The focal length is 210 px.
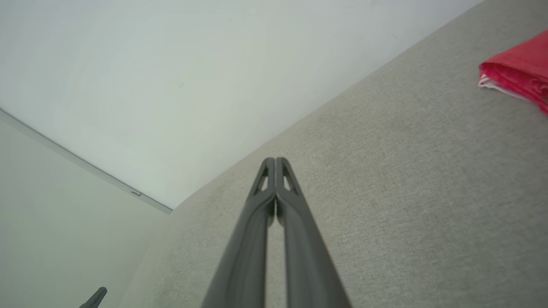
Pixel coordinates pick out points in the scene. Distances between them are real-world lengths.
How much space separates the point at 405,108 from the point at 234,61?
473 mm

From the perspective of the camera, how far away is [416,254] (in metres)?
0.167

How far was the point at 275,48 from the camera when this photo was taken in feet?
1.841

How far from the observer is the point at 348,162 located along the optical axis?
0.903 feet

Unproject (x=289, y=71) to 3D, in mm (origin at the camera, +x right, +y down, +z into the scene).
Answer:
(47, -229, 595)

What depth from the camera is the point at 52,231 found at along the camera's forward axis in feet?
2.686

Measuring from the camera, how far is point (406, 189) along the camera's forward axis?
0.202m

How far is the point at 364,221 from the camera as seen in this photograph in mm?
211

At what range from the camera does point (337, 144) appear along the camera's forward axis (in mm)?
316

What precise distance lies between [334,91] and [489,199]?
0.511 metres

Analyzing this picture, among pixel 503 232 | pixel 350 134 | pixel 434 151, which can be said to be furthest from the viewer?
pixel 350 134

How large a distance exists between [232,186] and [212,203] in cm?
7.1

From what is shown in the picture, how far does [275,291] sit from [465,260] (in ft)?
0.591

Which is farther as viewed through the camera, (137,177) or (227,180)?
(137,177)

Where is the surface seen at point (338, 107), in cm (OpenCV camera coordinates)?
(12.4, -8.5, 40.1)

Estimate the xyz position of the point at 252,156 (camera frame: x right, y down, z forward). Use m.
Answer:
(-0.051, 0.012, 0.533)

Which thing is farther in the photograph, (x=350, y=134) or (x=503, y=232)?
(x=350, y=134)

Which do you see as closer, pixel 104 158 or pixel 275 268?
pixel 275 268

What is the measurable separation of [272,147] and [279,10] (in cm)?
33.6

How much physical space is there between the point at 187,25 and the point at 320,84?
0.396m

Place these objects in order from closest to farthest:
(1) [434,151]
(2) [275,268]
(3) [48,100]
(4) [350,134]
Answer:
1. (1) [434,151]
2. (2) [275,268]
3. (4) [350,134]
4. (3) [48,100]

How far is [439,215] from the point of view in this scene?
17.2 centimetres

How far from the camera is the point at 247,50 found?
1.873ft
